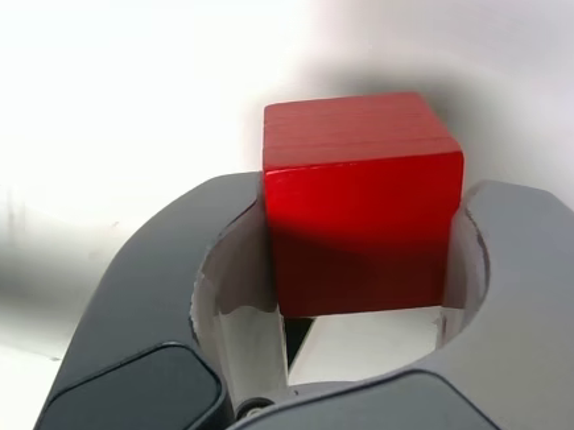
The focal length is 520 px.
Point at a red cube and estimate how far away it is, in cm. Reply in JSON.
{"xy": [362, 202], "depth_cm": 10.3}
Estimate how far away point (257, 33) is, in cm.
20.3
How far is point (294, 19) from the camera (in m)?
0.20
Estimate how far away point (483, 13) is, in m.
0.19
